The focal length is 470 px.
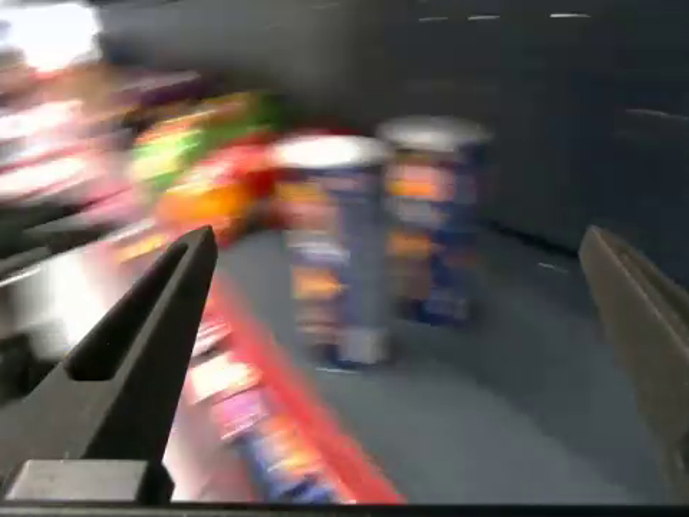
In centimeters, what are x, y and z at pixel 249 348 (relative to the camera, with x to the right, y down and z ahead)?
(-10.1, 9.5, 50.0)

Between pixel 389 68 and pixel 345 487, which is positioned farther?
pixel 389 68

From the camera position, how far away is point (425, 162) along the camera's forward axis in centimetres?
42.2

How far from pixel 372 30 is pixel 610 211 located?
41.8 cm

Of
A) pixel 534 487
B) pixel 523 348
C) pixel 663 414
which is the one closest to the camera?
pixel 663 414

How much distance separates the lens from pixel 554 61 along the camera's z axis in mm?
475

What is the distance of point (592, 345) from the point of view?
1.515 feet

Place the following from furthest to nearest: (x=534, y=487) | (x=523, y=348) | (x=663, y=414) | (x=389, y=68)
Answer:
1. (x=389, y=68)
2. (x=523, y=348)
3. (x=534, y=487)
4. (x=663, y=414)

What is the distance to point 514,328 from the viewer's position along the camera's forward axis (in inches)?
19.38

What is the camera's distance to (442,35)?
57.9cm

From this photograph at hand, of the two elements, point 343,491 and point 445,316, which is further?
point 445,316

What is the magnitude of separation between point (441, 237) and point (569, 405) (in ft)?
0.616

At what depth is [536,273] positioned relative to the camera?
550mm

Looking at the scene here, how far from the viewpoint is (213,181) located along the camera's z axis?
72.4cm

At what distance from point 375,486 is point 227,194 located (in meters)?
0.516

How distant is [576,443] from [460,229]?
209 millimetres

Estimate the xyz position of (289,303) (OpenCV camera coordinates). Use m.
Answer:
(-0.067, 0.055, 0.566)

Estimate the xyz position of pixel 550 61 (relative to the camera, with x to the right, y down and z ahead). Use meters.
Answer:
(0.214, -0.205, 0.478)

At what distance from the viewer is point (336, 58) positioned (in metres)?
0.759

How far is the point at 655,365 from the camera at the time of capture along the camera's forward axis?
0.293 feet

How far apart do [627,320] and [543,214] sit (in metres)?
0.464

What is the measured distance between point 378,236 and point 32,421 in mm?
337

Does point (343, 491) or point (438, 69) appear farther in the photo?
point (438, 69)
